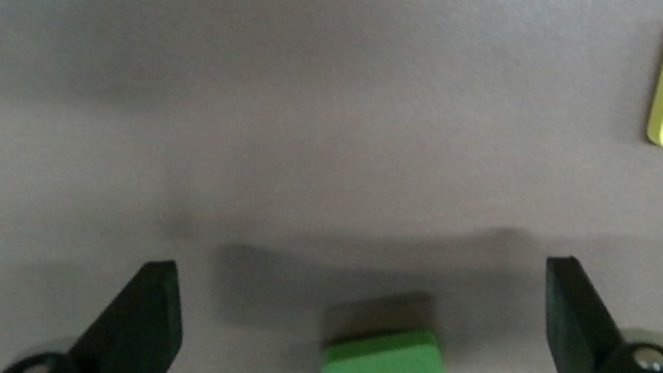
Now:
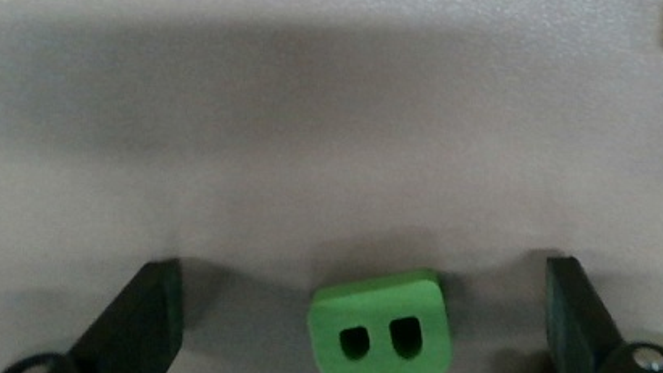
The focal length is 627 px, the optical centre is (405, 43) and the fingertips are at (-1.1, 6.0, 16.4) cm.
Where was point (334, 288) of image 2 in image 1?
[343, 346]
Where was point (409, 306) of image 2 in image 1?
[410, 365]
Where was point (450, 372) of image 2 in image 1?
out of view
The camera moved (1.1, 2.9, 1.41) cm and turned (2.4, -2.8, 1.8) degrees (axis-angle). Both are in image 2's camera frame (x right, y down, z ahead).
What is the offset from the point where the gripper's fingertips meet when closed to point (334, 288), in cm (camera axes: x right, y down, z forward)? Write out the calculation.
Same point in image 1: (343, 346)
Lens distortion: small
With the camera's turn undone = (343, 346) rotated by (-2.4, 2.8, -1.8) degrees = (383, 379)
Disparity in y = 379 - 288 = 91 px
Pixels from centre = 379 - 43 = 336 px
Depth = (focal length * move down - pixels from centre * move ahead) / disparity = (627 * 2.9 - 336 * 1.41) / 91 = (1818.3 - 473.76) / 91 = 1344.54 / 91 = 14.8 cm
Right of the camera = (x - centre x) * depth / focal length = (334 - 405) * 14.8 / 627 = -1.7 cm
Down from the camera = (y - centre y) * depth / focal length = (288 - 43) * 14.8 / 627 = 5.8 cm
From the fingertips = (right, down, depth) - fingertips = (-1.7, 5.8, 14.8) - (-1.1, 6.0, 16.4) = (-0.6, -0.2, -1.6) cm
Between the fingers? yes
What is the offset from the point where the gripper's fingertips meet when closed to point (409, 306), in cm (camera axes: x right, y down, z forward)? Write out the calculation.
Same point in image 1: (410, 365)
Lens distortion: small
With the camera's turn undone = (410, 365) rotated by (-2.4, 2.8, -1.8) degrees = (452, 399)
Disparity in y = 399 - 306 = 93 px
Pixels from centre = 399 - 43 = 356 px
Depth = (focal length * move down - pixels from centre * move ahead) / disparity = (627 * 2.9 - 356 * 1.41) / 93 = (1818.3 - 501.96) / 93 = 1316.34 / 93 = 14.2 cm
Right of the camera = (x - centre x) * depth / focal length = (409 - 405) * 14.2 / 627 = 0.1 cm
Down from the camera = (y - centre y) * depth / focal length = (306 - 43) * 14.2 / 627 = 6.0 cm
From the fingertips = (right, down, depth) - fingertips = (0.1, 6.0, 14.2) - (-1.1, 6.0, 16.4) = (1.2, 0.0, -2.2) cm
Between the fingers? yes
